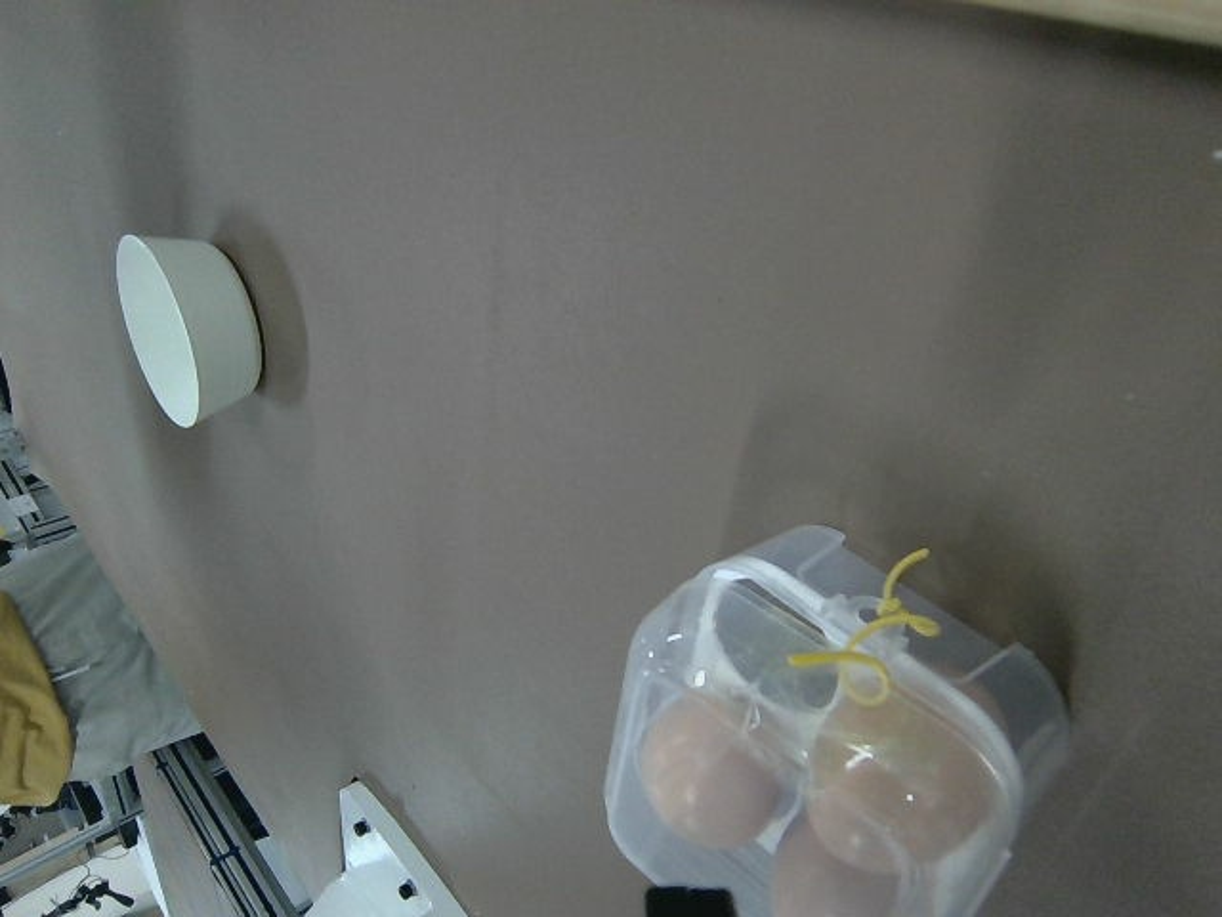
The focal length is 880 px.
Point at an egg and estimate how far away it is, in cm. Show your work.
Pixel: (711, 782)
Endpoints: (674, 703), (738, 844)
Span in the image = sqrt((738 - 674)**2 + (844 - 703)**2) = 155 px
Actual span ~ 4.1 cm
Depth = focal length * actual span / span in the image = 880 * 4.1 / 155 = 23.3 cm
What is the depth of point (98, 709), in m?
1.374
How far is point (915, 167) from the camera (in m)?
0.210
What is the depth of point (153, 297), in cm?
53.1
